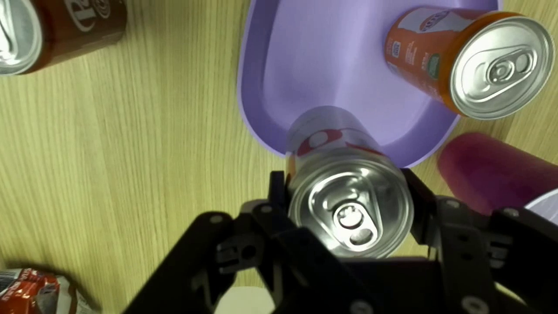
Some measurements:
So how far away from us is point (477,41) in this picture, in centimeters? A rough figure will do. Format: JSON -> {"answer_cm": 16}
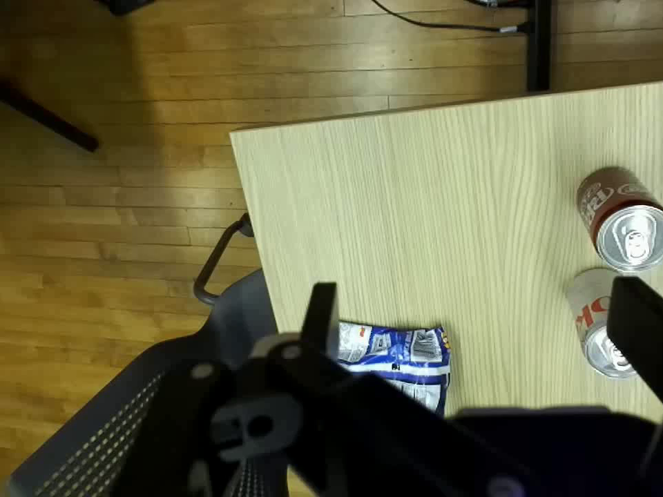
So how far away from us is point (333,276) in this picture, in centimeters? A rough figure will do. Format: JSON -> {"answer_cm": 56}
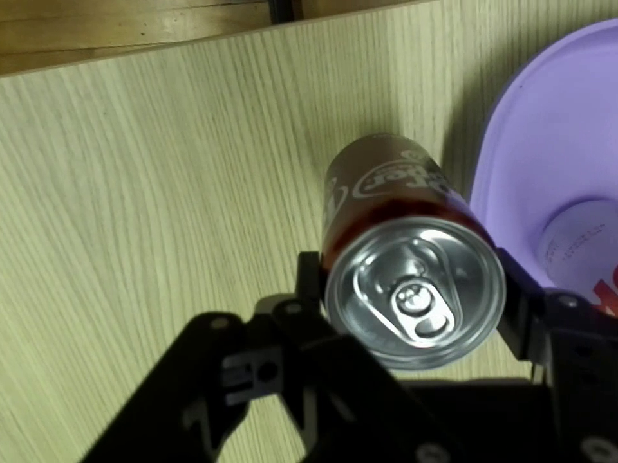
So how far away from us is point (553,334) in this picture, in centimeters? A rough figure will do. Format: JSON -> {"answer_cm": 10}
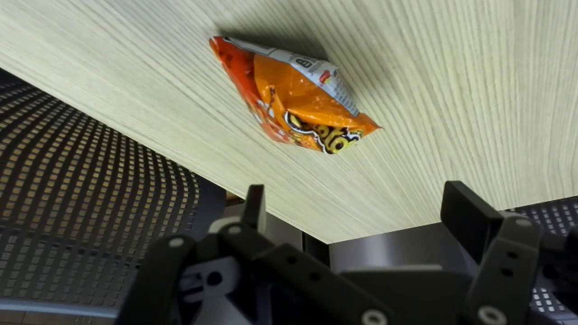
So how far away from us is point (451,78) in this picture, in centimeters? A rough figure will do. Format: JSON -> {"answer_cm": 27}
